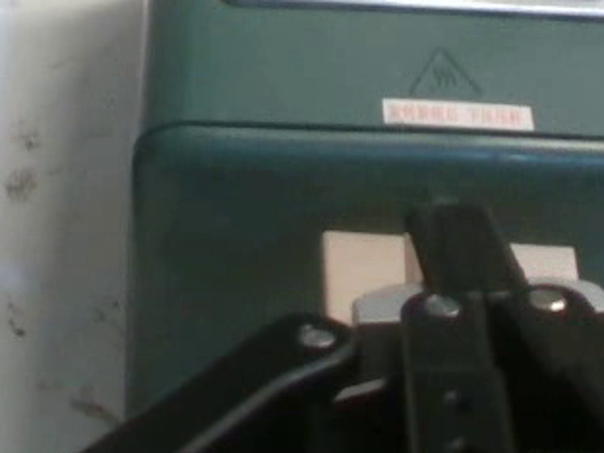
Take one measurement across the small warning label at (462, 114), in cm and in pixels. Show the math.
Physical span ≈ 3.0 cm
Edges: (381, 111), (532, 118)
Apparent span = sqrt((532 - 381)^2 + (118 - 111)^2) = 151 px
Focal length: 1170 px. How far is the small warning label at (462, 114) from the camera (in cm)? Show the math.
Distance from the camera = focal length * physical span / apparent span = 1170 * 3.0 / 151 = 23.2 cm
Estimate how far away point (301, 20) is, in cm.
24.6
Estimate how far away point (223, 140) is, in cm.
22.5
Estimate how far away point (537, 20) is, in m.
0.251
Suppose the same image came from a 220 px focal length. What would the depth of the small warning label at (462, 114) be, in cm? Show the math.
Distance from the camera = focal length * physical span / apparent span = 220 * 3.0 / 151 = 4.4 cm
